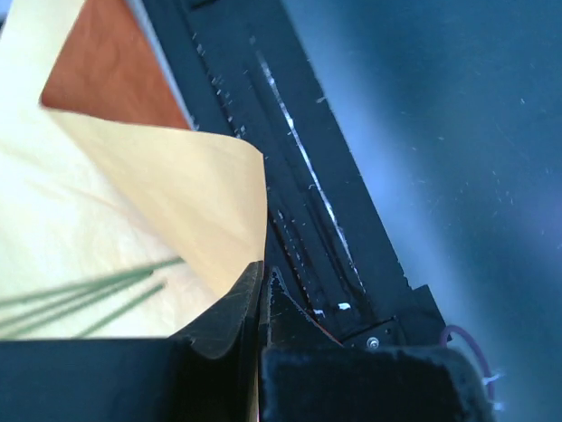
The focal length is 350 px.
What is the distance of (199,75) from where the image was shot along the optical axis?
0.40m

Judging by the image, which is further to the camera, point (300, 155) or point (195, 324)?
point (300, 155)

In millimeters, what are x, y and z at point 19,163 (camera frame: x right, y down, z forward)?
(-294, -53, 395)

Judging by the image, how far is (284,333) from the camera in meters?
0.08

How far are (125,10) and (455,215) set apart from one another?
1.456 feet

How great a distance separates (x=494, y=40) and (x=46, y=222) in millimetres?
550

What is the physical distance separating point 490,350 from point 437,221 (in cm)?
15.3

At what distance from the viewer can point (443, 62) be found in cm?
40.2

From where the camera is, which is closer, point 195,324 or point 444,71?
point 195,324

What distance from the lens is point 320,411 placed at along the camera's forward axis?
0.03 meters

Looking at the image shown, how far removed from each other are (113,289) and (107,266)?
0.085ft

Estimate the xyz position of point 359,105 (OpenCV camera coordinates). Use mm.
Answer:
(89, -119, 397)

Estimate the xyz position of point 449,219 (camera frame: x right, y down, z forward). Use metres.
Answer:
(0.187, 0.010, 0.388)

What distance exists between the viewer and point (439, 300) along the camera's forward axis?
0.38m

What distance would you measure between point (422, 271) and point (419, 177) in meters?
0.10

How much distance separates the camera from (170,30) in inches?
15.99

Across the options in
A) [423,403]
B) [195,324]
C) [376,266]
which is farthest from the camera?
[376,266]

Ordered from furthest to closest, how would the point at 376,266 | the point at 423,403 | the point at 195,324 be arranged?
1. the point at 376,266
2. the point at 195,324
3. the point at 423,403

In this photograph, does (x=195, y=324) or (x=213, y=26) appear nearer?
(x=195, y=324)

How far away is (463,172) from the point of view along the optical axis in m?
0.39

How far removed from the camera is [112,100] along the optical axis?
396 mm

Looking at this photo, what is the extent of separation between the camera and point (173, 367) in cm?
3.4

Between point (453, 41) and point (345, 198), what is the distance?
0.736ft
